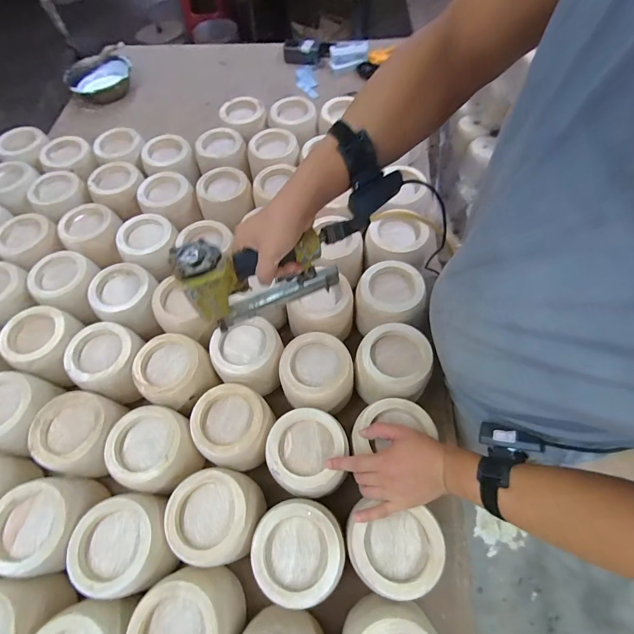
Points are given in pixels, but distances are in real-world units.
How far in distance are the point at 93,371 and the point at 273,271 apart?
0.40 metres

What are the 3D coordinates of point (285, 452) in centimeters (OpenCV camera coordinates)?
(-5.1, 21.4, 52.0)

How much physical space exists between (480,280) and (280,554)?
44.7cm

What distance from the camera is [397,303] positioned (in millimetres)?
632

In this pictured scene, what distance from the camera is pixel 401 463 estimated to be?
463mm

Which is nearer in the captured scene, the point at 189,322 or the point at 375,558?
the point at 375,558

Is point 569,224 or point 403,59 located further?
point 403,59

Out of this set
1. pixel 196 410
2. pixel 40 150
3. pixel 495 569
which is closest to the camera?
pixel 196 410

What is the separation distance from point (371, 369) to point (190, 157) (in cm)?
67.2

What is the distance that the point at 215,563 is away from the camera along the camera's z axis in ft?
1.50

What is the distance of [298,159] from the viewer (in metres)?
0.84

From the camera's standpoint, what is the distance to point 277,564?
0.46 m

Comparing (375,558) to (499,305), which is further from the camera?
(375,558)

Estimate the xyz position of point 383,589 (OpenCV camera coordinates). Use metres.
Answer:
(0.084, 0.349, 0.415)

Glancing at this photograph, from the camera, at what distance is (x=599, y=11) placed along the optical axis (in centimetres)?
21.0

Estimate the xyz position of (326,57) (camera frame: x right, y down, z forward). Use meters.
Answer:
(0.027, -0.819, 1.152)

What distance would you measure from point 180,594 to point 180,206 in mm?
723

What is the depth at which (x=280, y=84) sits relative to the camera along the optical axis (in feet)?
4.02

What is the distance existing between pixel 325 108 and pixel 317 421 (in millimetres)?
787

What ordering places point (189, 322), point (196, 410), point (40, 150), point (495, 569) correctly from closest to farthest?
point (196, 410), point (189, 322), point (40, 150), point (495, 569)

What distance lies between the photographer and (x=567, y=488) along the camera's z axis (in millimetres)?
336

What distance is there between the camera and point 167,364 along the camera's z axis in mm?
604

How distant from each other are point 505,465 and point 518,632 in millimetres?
958
